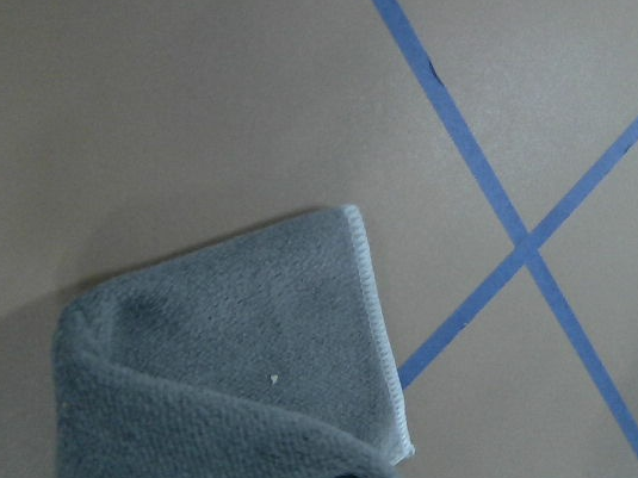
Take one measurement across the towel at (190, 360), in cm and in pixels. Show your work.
Physical size ≈ 12.8 cm
Edges: (54, 365), (391, 354)
Apparent size = √((391 - 54)² + (365 - 354)²) = 337 px
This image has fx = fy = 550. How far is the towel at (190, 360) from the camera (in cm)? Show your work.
Distance from the camera = focal length · physical size / apparent size = 550 · 12.8 / 337 = 20.9 cm
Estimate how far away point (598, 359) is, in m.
0.299
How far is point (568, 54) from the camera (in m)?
0.271
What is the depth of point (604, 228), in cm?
29.2
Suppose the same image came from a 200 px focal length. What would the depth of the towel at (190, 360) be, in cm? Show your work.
Distance from the camera = focal length · physical size / apparent size = 200 · 12.8 / 337 = 7.6 cm
